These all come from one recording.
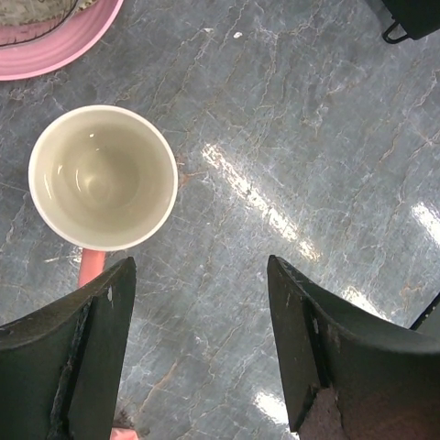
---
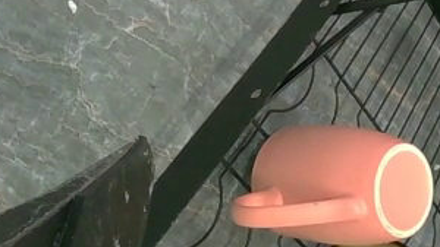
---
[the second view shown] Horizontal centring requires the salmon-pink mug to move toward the left.
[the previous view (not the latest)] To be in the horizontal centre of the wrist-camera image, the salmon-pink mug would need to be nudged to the right.
